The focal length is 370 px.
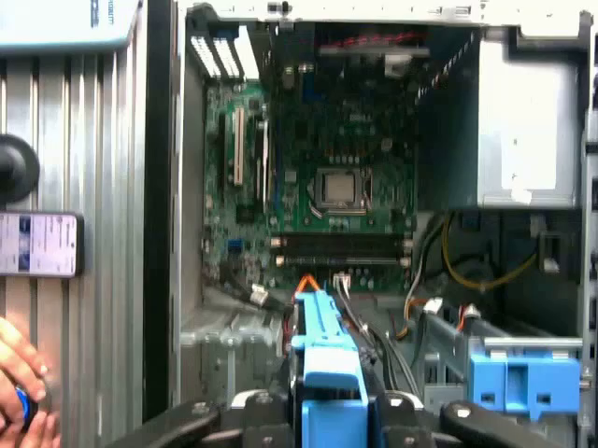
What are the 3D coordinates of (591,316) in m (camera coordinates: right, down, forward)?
(0.231, 0.070, 0.287)

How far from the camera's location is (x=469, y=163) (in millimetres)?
315

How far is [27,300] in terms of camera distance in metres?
0.449

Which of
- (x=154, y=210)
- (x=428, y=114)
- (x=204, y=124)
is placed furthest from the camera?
(x=204, y=124)

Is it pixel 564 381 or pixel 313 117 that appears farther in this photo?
pixel 313 117

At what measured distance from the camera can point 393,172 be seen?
442 mm

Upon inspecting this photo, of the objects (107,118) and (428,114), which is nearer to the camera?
(428,114)

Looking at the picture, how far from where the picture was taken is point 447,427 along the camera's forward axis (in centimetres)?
9.9

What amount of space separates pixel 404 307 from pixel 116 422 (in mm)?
386

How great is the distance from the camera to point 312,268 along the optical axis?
435mm

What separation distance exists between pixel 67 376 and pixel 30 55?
15.68 inches

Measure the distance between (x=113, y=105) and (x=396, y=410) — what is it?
1.585ft

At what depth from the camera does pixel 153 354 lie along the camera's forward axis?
28.6cm

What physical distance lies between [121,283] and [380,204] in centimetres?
33.2

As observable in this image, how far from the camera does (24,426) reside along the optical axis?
43.0 centimetres

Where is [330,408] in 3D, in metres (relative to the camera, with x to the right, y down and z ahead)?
(0.009, 0.053, 0.108)

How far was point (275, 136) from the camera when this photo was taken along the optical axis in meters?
0.444

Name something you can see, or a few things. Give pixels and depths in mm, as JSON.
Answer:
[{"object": "bare blue bracket", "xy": [523, 383], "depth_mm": 295}]
